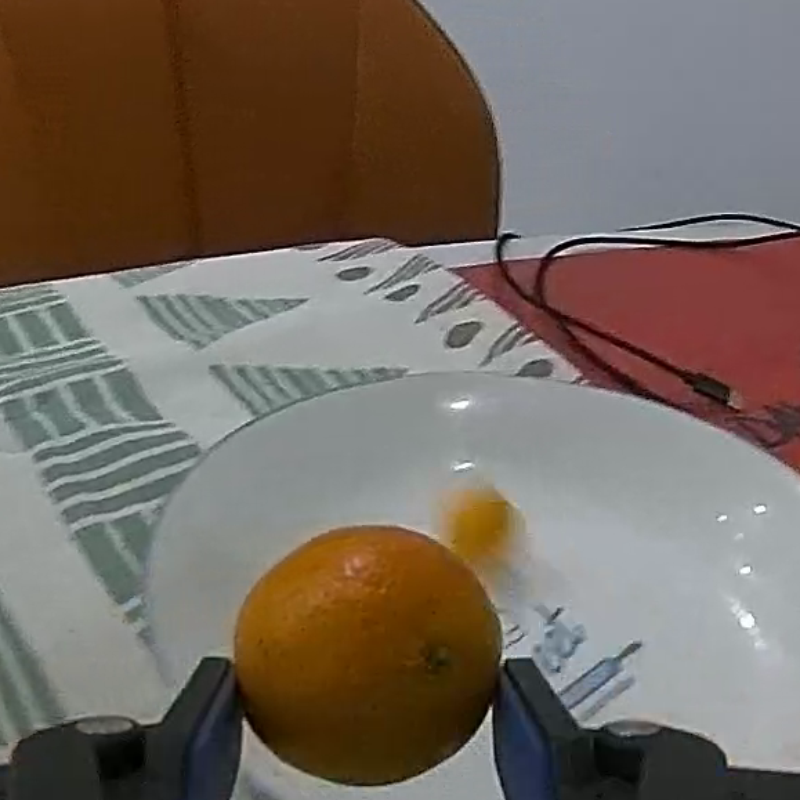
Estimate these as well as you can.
Query: Give your best guess for how wide the small orange @ (365, 654) is.
Result: about 3.4 centimetres
Query: If you measured from the camera, would the small orange @ (365, 654) or the white plate @ (726, 604) be closer?
Result: the small orange
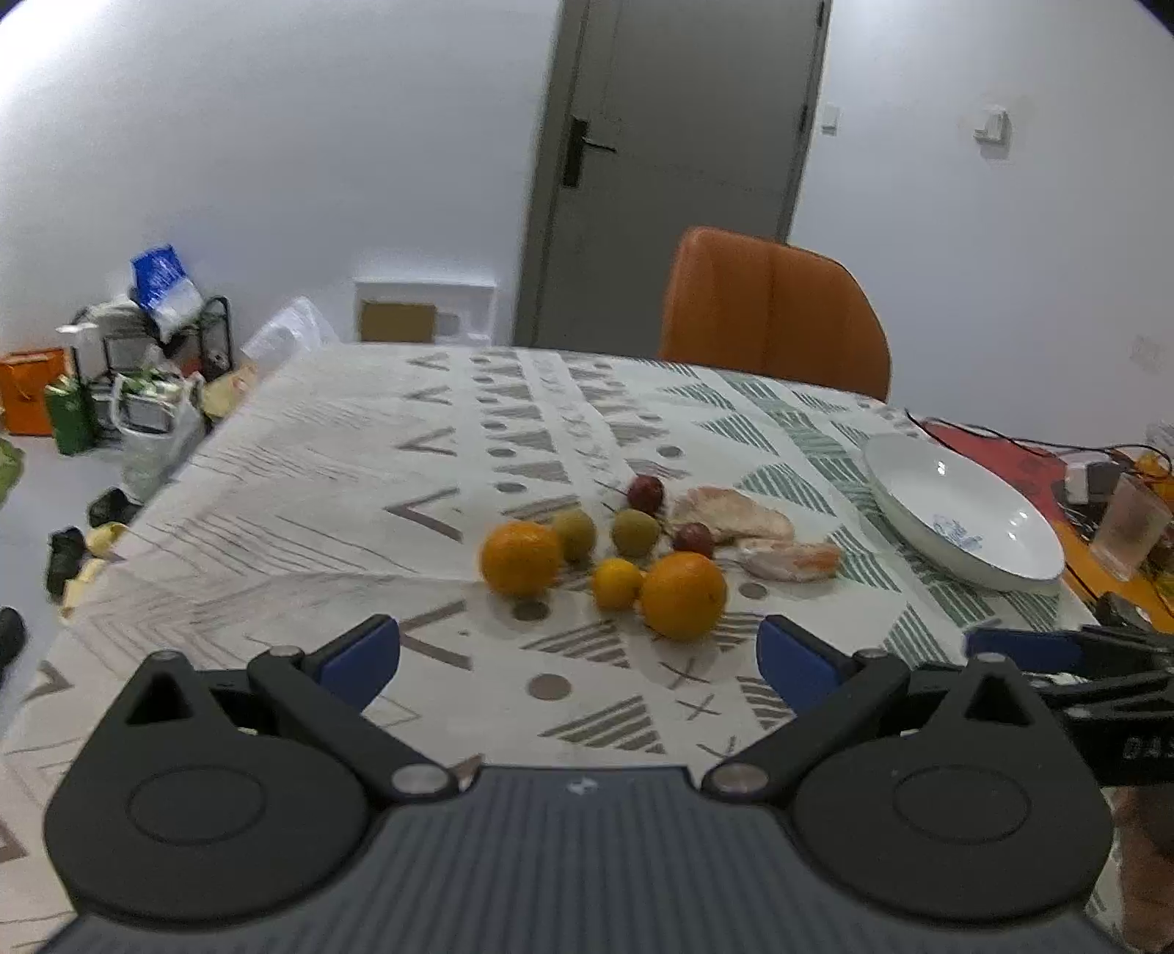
Query: Give your best guess for how wide the large orange @ (682, 597) is.
Result: about 3.9 centimetres
Query: If you measured from the camera, would the white plate @ (943, 501) or the large orange @ (682, 597) be closer?
Result: the large orange
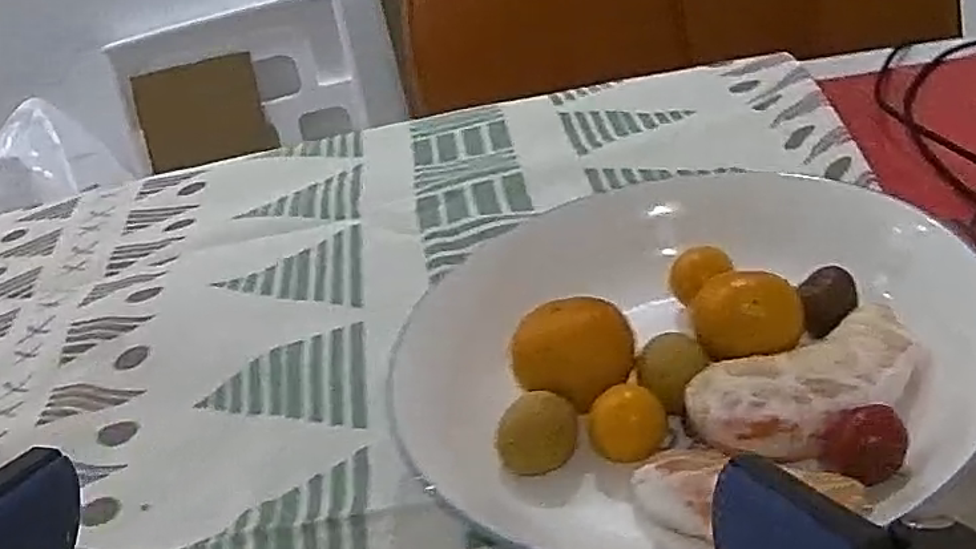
Query: Give your best guess for how wide the green fruit @ (535, 438) is.
Result: about 2.6 centimetres
Query: If you measured from the camera, would the green fruit @ (535, 438) or the red fruit @ (867, 444) be closer?
Result: the red fruit
